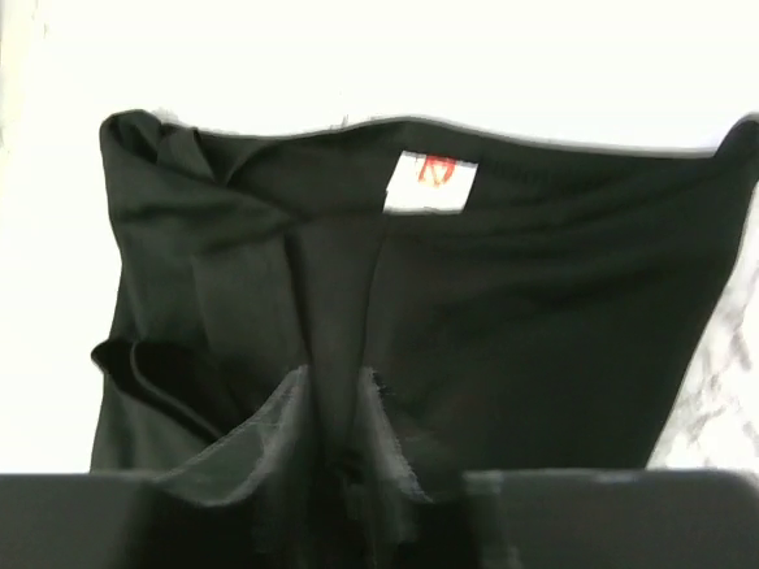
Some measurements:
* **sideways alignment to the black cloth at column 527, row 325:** 6.3 cm to the right.
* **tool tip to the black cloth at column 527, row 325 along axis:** 2.3 cm.
